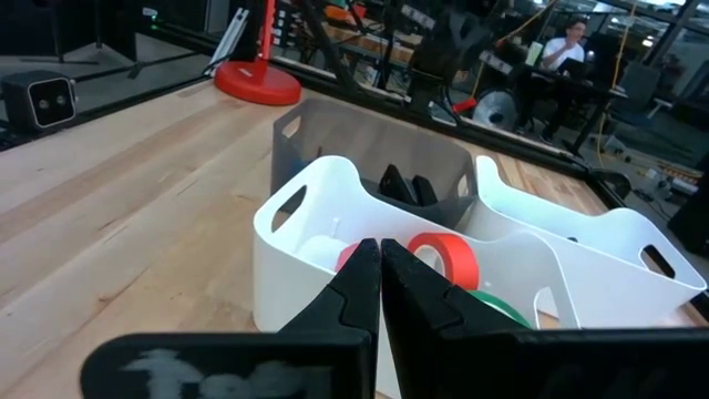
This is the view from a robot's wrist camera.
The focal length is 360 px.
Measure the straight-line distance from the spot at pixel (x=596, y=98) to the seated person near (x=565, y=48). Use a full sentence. The direct distance between the spot at pixel (x=596, y=98) and the seated person near (x=565, y=48) works out to 0.66 m.
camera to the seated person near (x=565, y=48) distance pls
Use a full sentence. The scene depth at the seated person near (x=565, y=48) is 3.27 m.
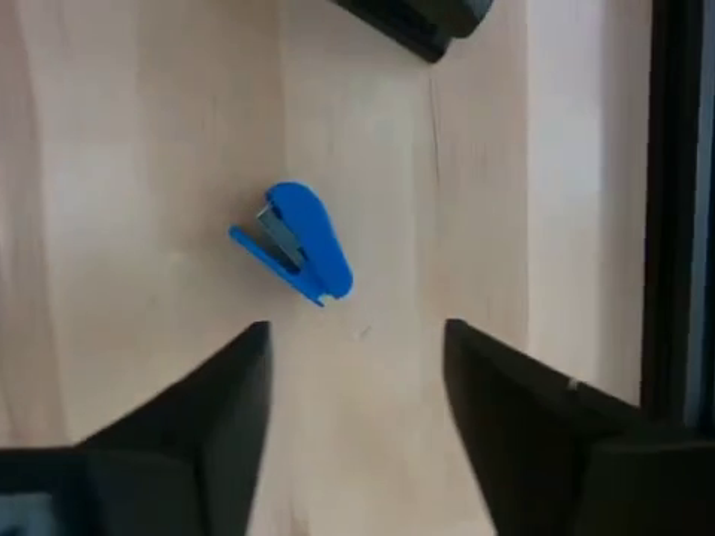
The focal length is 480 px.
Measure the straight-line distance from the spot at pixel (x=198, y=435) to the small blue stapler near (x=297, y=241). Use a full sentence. The direct distance between the spot at pixel (x=198, y=435) and the small blue stapler near (x=297, y=241) works out to 0.09 m.
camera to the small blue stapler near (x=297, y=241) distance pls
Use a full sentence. The scene depth at the small blue stapler near (x=297, y=241) is 0.14 m.
